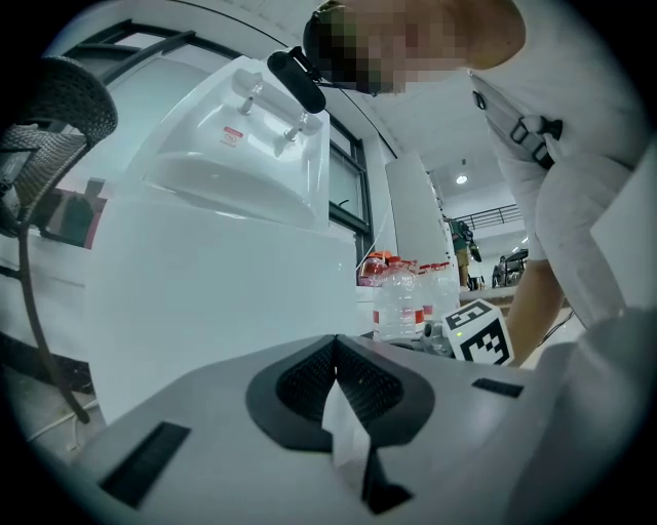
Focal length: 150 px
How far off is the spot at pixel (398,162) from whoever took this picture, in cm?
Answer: 151.5
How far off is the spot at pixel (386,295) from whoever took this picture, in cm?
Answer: 67.8
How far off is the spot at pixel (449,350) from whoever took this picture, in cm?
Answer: 12.4
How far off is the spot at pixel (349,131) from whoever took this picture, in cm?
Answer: 190.8
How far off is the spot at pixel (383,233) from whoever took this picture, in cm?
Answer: 148.8
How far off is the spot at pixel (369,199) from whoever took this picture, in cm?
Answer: 168.7
